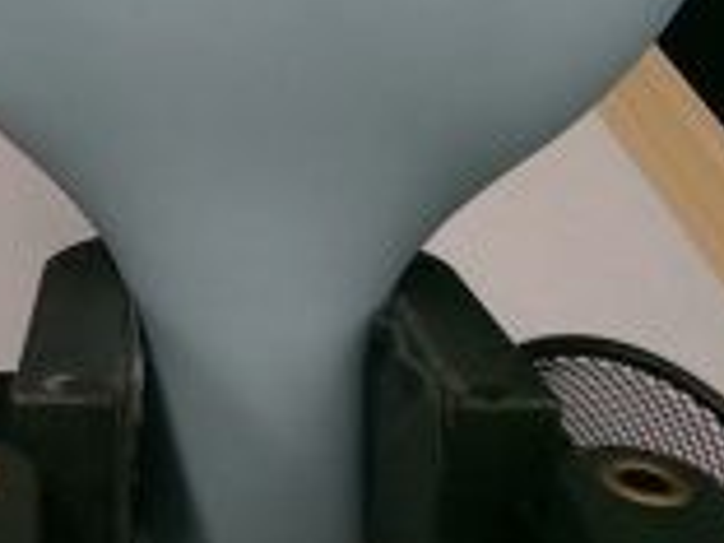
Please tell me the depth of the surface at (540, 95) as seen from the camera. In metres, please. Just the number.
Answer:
0.081
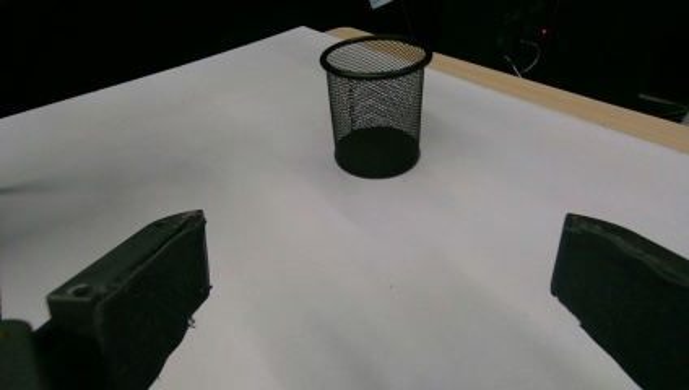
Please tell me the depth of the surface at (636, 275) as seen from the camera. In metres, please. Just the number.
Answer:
0.068
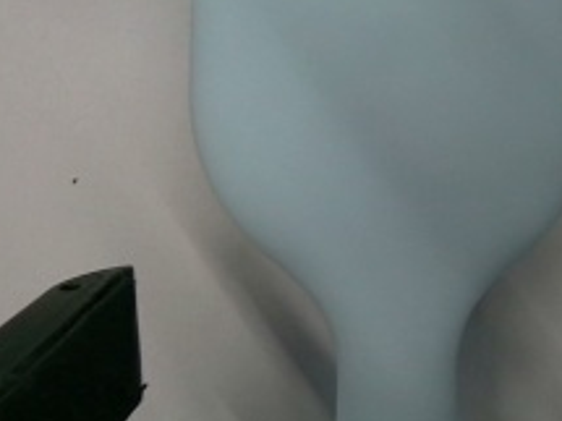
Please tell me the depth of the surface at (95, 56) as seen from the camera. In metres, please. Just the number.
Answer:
0.146
